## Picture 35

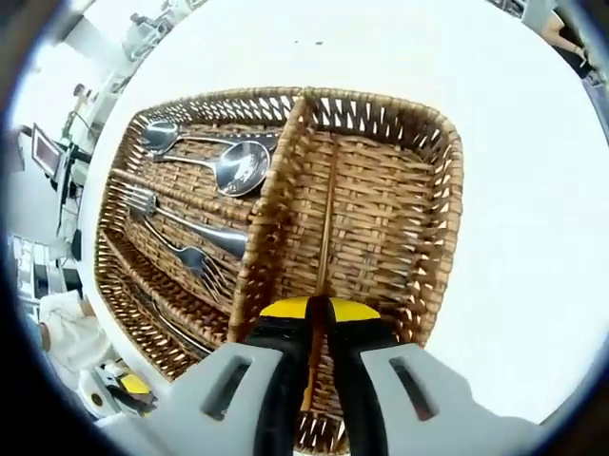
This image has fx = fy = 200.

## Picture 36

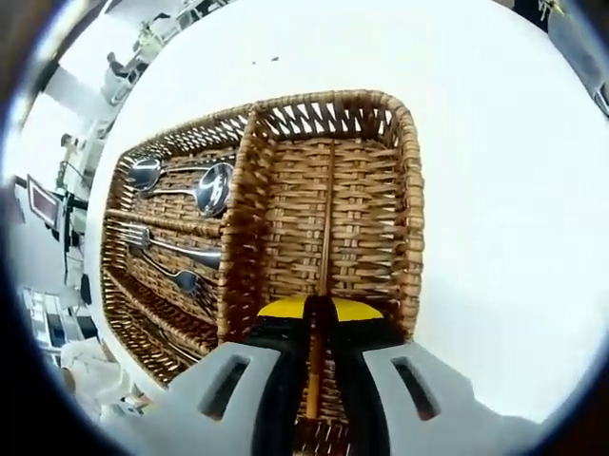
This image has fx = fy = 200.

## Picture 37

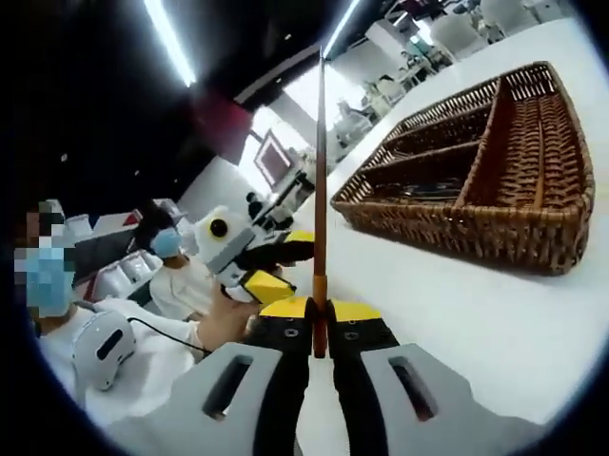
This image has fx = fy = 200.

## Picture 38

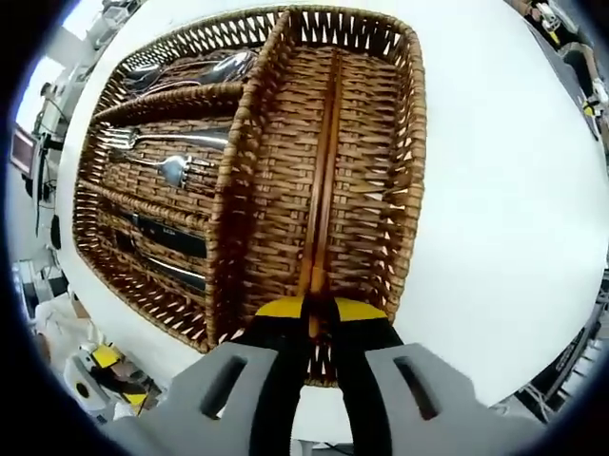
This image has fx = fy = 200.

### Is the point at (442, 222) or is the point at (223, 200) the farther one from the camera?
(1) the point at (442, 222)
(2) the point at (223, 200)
1

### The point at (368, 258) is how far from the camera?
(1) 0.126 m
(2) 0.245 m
1

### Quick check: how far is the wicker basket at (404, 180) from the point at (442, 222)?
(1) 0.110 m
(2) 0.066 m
2

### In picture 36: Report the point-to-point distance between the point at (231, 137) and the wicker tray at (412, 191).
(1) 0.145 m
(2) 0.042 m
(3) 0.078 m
1

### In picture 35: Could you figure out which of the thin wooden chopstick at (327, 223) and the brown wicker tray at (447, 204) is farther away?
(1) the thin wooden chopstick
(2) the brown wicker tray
1

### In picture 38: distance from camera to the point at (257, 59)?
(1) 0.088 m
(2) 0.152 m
1

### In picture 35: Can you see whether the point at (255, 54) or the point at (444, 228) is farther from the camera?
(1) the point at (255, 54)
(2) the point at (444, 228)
1

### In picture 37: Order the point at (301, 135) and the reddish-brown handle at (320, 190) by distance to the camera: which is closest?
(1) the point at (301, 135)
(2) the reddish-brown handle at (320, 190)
2

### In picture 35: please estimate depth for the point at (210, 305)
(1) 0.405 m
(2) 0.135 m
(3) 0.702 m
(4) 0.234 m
2

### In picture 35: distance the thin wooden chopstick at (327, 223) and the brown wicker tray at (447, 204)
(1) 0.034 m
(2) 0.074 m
2

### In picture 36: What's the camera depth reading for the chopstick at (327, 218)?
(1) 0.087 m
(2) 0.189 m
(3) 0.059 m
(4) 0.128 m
4

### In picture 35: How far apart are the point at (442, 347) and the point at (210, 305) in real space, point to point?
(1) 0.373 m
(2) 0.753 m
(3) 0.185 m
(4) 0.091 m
3

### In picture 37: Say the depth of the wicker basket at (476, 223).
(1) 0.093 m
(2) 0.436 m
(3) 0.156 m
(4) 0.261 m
1

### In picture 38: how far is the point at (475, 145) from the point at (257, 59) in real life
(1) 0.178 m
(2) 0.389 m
1

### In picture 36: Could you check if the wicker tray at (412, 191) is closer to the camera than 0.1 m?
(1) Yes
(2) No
1

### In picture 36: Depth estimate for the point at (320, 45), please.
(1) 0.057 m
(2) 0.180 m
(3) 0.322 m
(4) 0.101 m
2

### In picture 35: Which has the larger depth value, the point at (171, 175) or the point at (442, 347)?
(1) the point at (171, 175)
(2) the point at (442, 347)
1

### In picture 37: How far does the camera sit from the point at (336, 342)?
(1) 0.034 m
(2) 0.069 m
2

